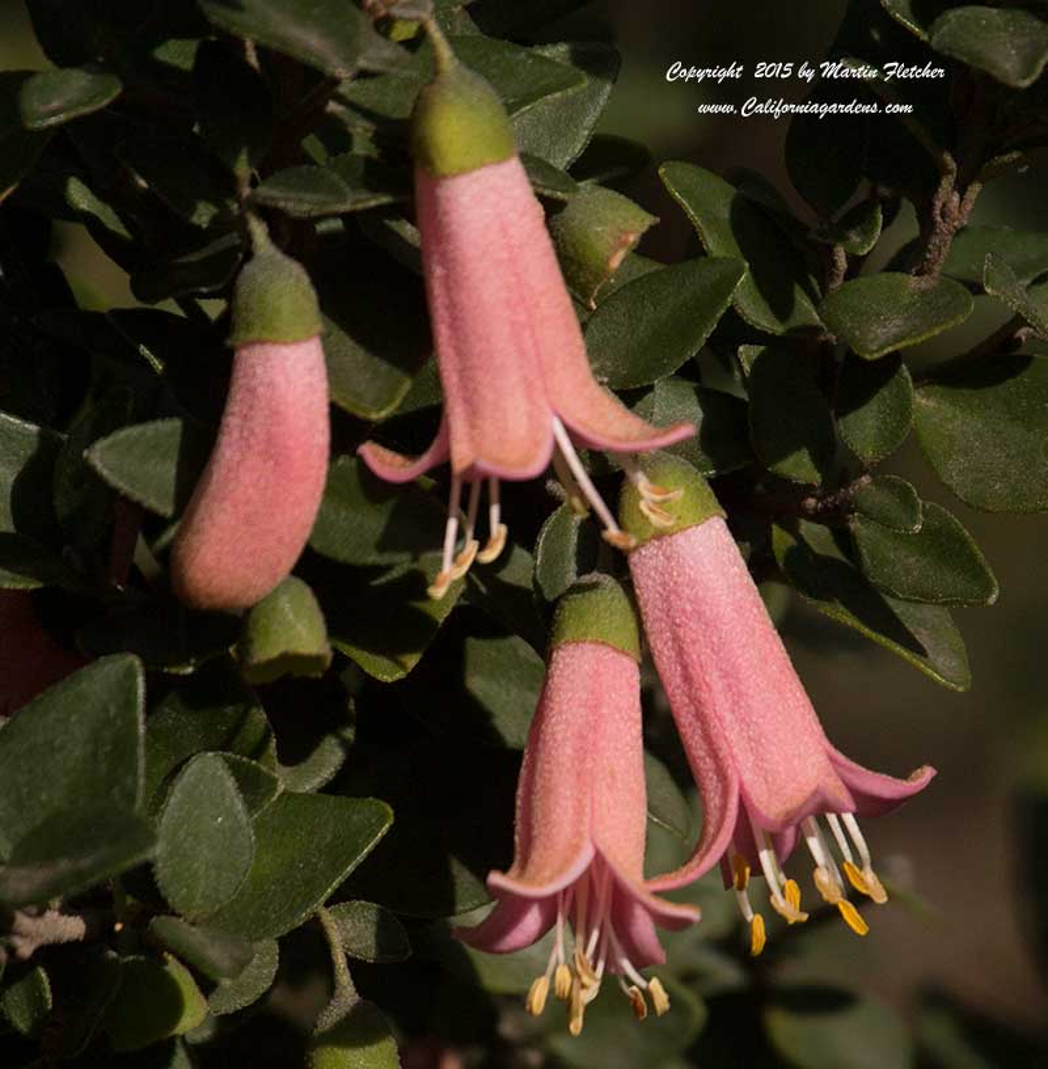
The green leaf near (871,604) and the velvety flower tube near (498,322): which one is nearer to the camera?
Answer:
the velvety flower tube
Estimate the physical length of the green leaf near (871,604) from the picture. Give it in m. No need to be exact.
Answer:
0.02 m
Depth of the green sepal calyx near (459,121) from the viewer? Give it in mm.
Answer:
154 mm
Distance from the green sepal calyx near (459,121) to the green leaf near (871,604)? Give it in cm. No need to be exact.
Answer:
5 cm
